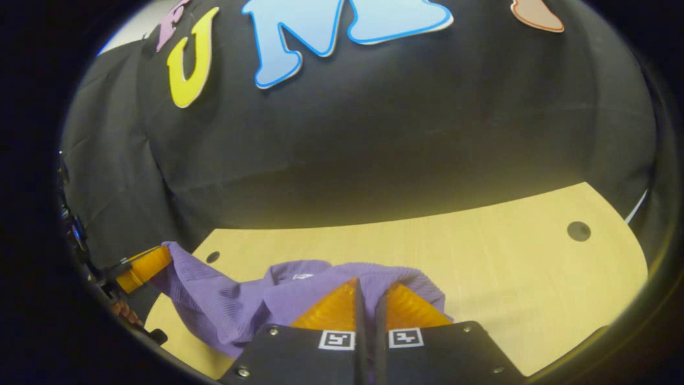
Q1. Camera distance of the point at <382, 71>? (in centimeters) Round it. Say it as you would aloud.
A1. Twenty-four centimetres

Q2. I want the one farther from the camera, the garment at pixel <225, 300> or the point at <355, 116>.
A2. The point at <355, 116>

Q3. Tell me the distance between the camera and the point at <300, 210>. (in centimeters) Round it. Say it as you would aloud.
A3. Forty-six centimetres

